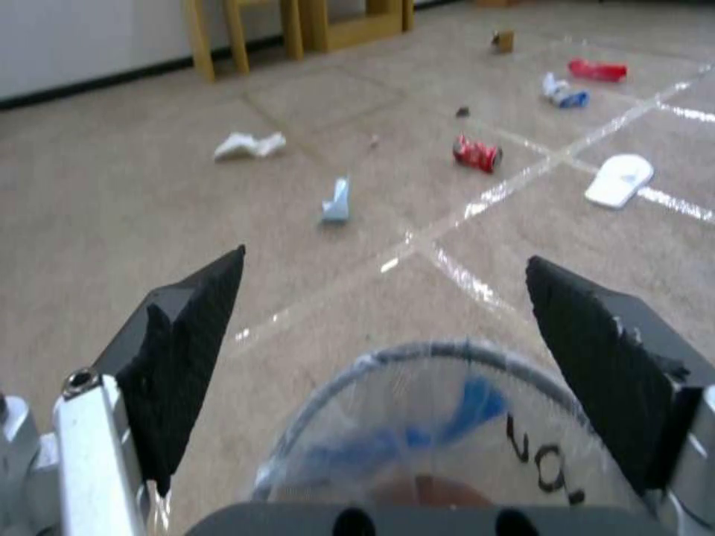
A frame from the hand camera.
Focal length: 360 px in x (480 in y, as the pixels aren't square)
What's the additional depth of the surface at column 480, row 66 compared with the surface at column 605, row 239? Reply in plain English. -> Just about 0.973 m.
Distance of the surface at column 421, row 269 from the lens? Reply in plain English. -> Its depth is about 0.760 m.
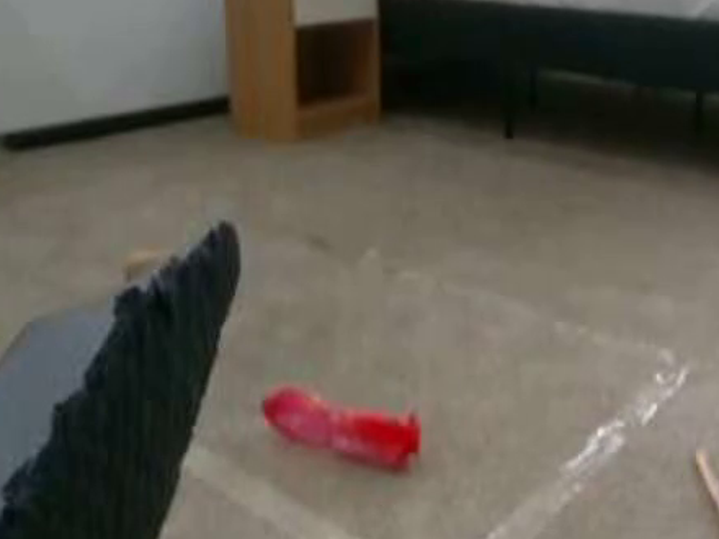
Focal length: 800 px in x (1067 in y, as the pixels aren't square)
What's the additional depth of the surface at column 25, row 195 compared with the surface at column 370, row 338? Reply in plain English. -> Just about 0.822 m.
Distance of the surface at column 82, row 131 from the lens? Reply in plain English. -> Its depth is about 2.617 m.
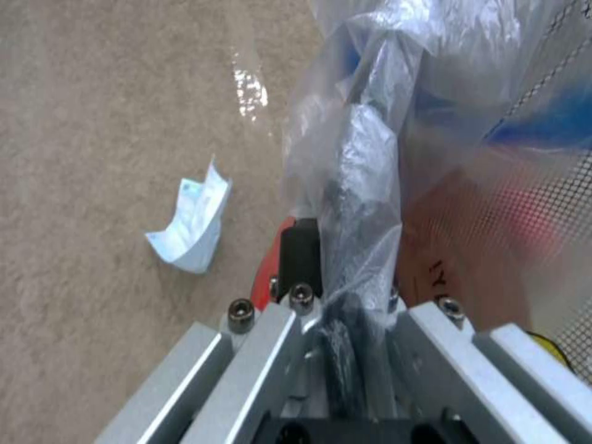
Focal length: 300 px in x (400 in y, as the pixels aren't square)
What's the additional depth of the surface at column 117, row 372 compared with the surface at column 561, row 191? Reply in plain English. -> Just about 0.164 m.
Distance of the surface at column 548, row 323 from the lens? Reply in plain English. -> Its depth is about 0.193 m.
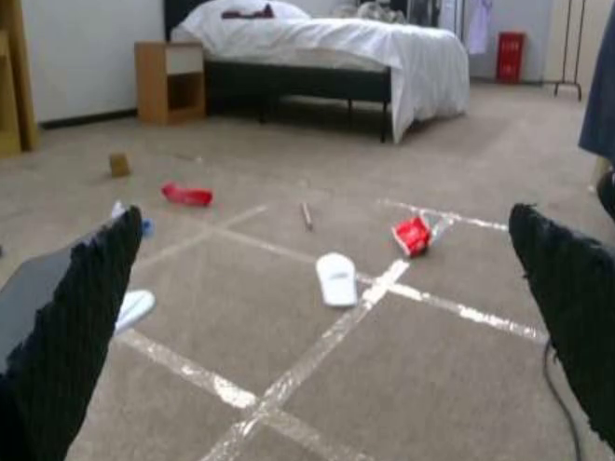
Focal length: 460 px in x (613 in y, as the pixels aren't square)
Distance of the surface at column 209, row 299 from the lens? Reply in plain English. -> Its depth is about 1.133 m.
